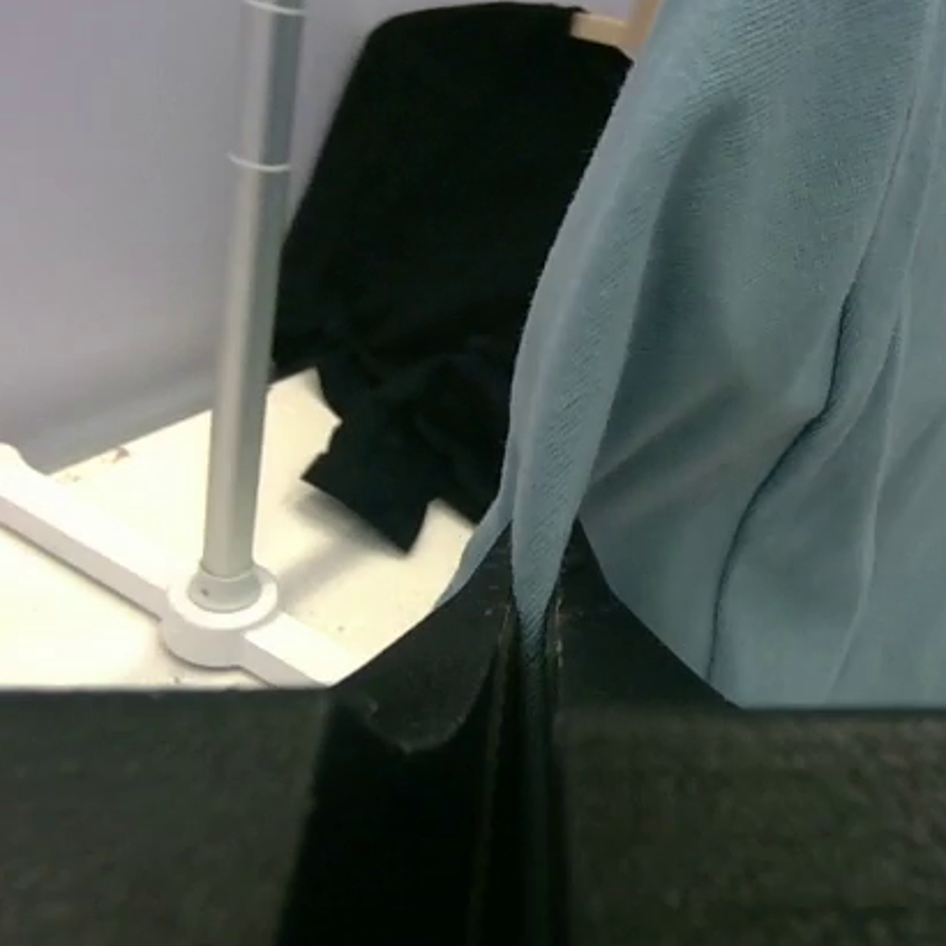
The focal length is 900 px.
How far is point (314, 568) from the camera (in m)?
0.543
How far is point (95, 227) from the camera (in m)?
0.560
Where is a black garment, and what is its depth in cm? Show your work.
Pixel: (471, 114)
Endpoints: (347, 506), (503, 6)
Size in pixels = sqrt((503 - 347)^2 + (506 - 6)^2) = 524 px
Real size ≈ 36.6 cm
Distance = focal length * real size / size in pixels = 900 * 36.6 / 524 = 62.9 cm
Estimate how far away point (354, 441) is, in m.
0.595
